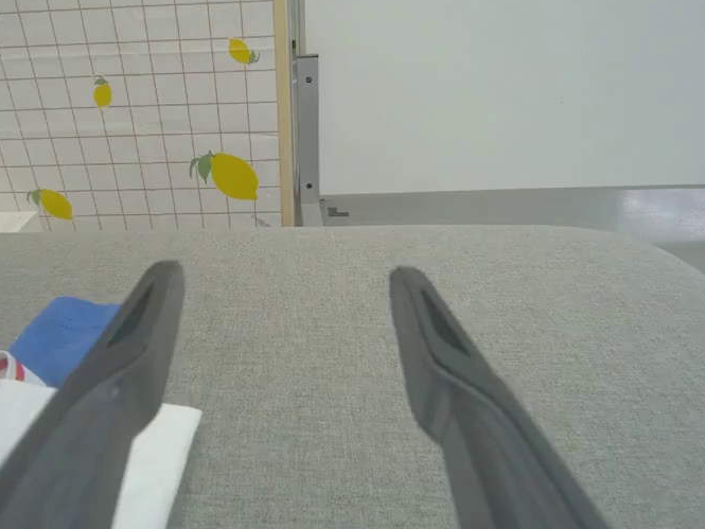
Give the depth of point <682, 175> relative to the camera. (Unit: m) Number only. 1.189
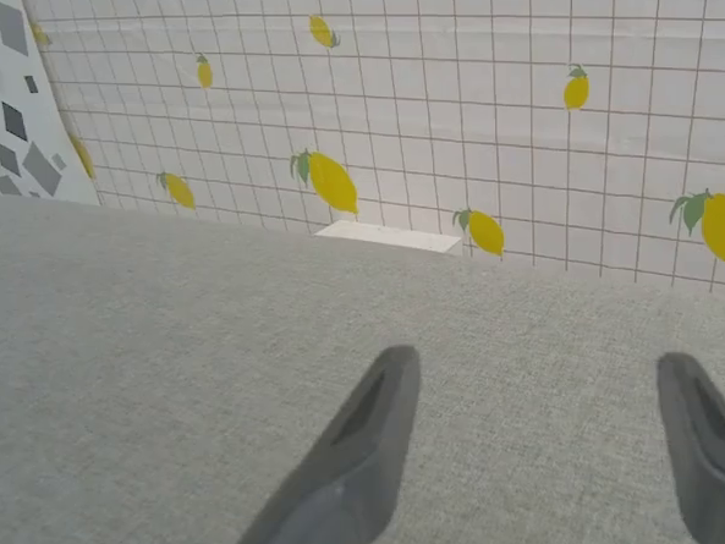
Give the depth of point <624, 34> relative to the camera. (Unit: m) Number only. 0.647
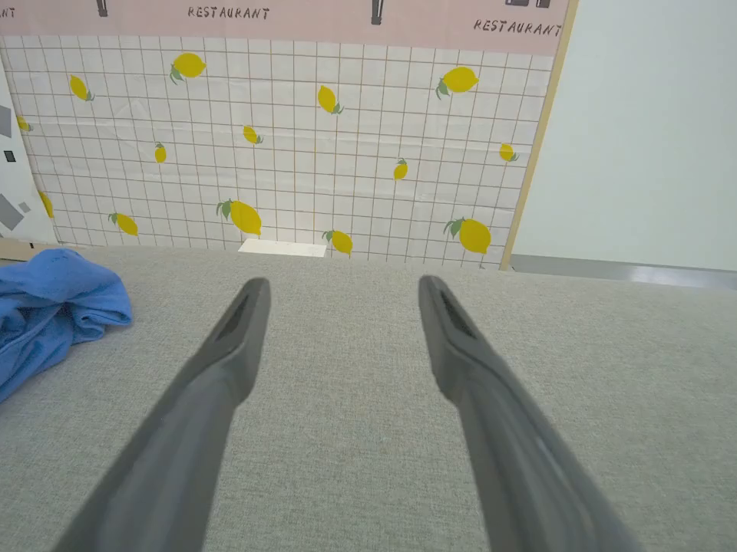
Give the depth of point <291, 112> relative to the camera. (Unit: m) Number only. 0.829
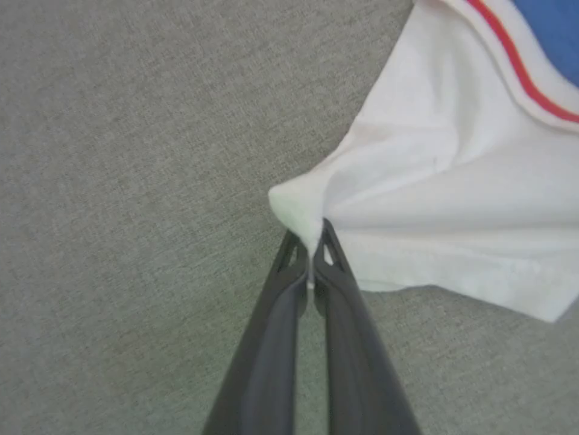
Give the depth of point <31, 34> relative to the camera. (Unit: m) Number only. 0.129
